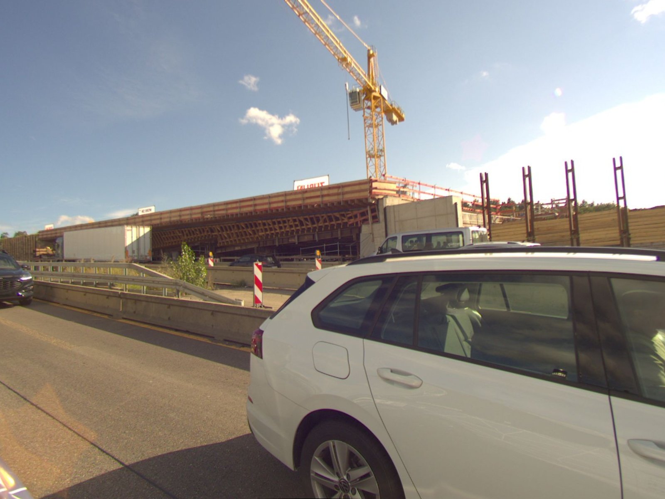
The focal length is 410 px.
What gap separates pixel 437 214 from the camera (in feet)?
85.0

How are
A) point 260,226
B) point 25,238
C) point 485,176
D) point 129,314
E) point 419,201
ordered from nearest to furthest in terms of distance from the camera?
point 129,314, point 485,176, point 419,201, point 260,226, point 25,238

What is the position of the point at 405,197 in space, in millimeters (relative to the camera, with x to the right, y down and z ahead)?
(5155, -3631, 29829)

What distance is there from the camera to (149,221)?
43974 mm

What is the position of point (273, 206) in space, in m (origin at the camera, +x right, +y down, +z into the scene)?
(-4.70, -3.31, 32.93)

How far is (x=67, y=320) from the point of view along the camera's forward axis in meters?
9.47

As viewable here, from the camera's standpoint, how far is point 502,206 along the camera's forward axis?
128 ft

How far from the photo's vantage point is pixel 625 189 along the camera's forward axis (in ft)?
64.5

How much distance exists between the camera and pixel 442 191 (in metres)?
34.0

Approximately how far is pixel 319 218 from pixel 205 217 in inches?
444

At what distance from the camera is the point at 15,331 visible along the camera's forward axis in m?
8.20

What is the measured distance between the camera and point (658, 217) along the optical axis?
62.5 ft

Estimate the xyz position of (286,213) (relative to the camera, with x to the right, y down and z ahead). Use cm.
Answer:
(-368, -280, 3295)

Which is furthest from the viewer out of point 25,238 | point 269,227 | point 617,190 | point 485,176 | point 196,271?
point 25,238

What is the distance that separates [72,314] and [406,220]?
2055 cm

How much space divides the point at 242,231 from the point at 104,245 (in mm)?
13198

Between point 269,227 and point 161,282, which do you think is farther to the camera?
point 269,227

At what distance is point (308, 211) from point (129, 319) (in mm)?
22914

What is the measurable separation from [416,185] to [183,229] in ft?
81.4

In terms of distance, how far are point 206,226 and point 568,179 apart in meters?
30.9

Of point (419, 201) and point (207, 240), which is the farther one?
point (207, 240)

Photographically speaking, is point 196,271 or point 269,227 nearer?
point 196,271

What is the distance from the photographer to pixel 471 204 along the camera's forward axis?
1449 inches
